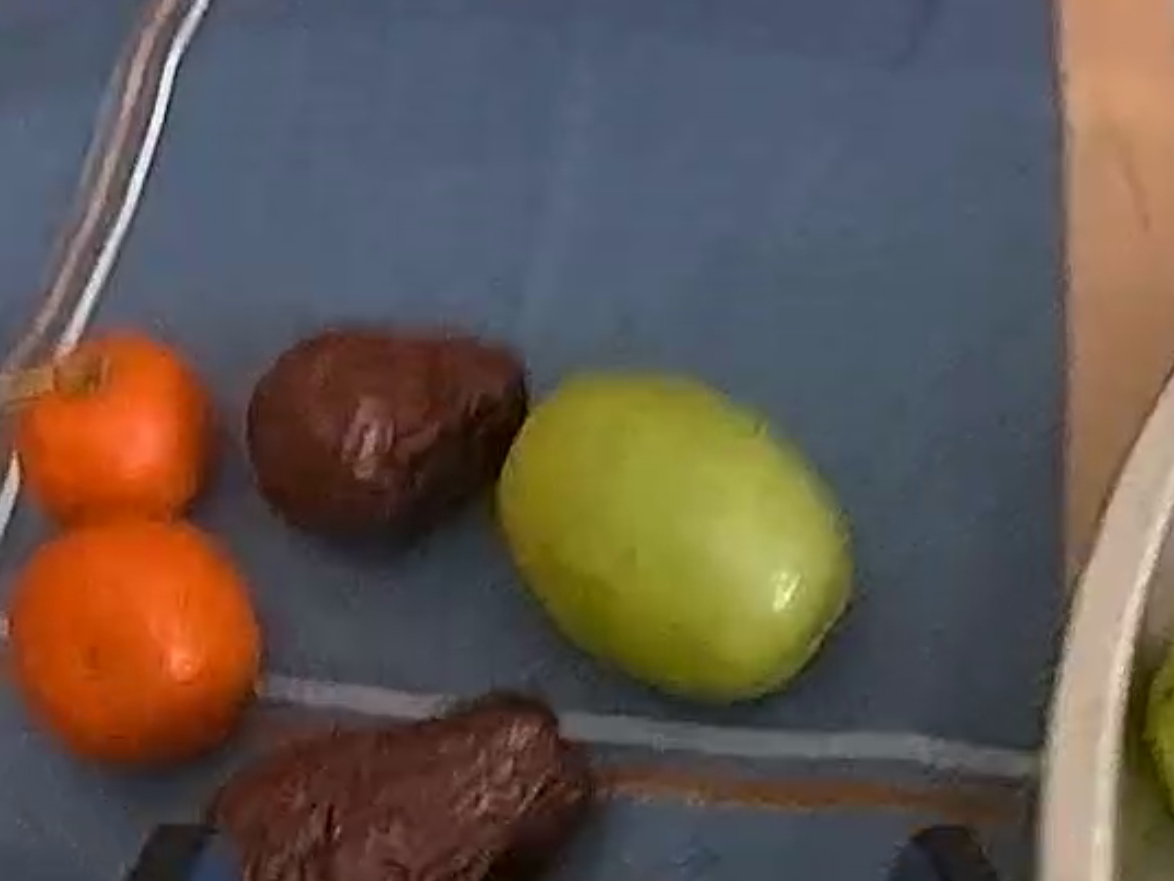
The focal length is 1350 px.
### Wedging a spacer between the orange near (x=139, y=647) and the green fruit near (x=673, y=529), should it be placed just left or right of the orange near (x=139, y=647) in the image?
right

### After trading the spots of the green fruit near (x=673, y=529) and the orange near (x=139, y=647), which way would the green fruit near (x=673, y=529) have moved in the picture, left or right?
left

